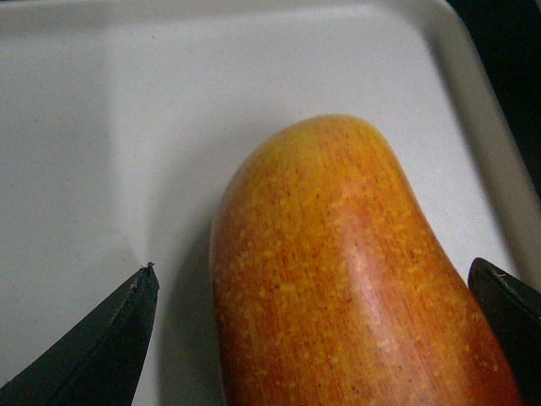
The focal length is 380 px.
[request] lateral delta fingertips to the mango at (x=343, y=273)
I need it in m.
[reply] Right: 0.003 meters
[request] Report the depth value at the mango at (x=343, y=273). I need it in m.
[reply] Roughly 0.067 meters
